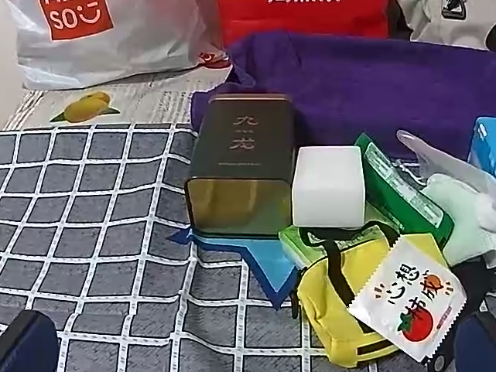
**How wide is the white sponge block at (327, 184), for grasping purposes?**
about 1.9 in

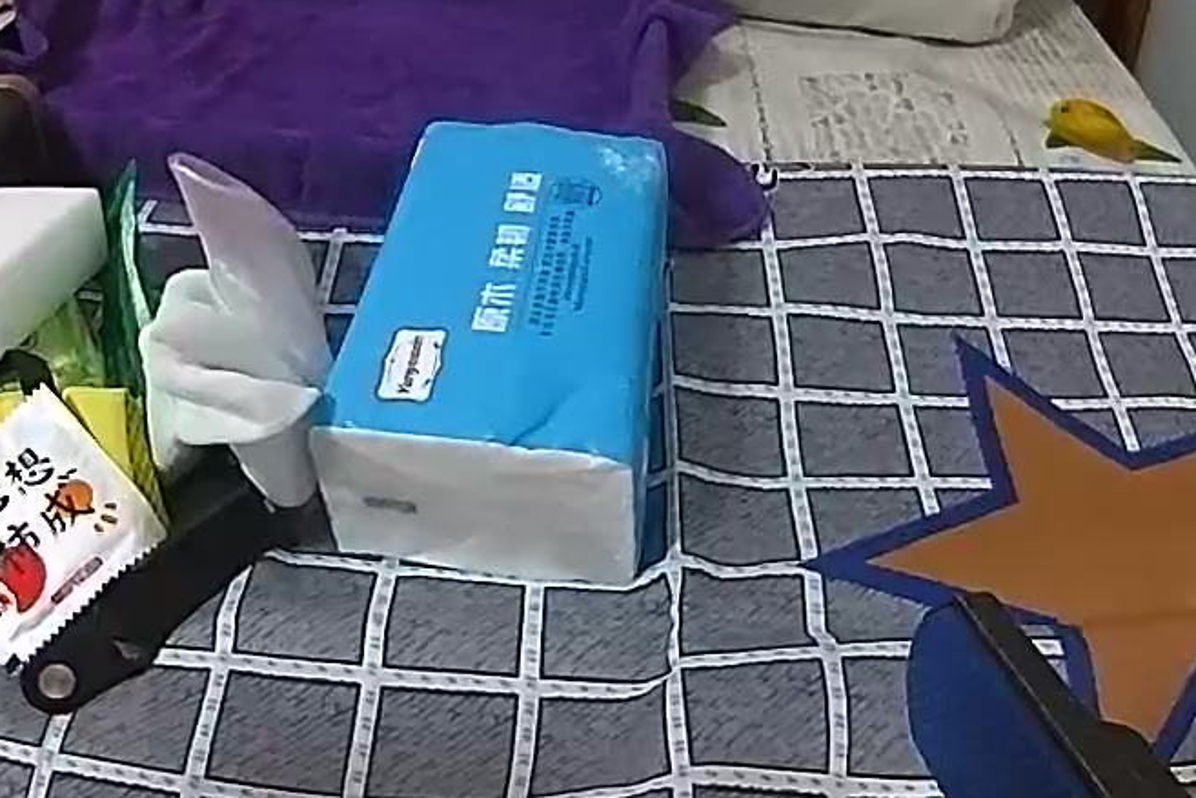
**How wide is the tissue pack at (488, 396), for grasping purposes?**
about 3.4 in

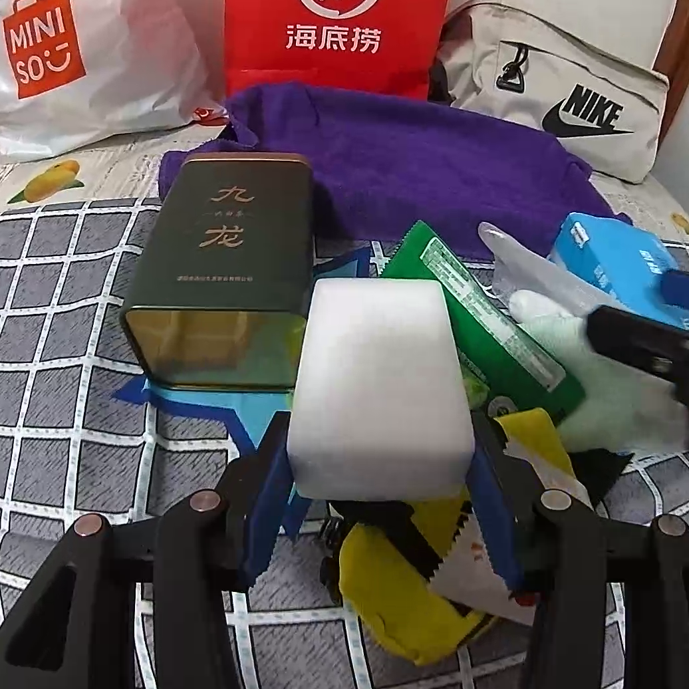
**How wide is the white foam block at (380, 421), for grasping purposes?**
about 1.9 in

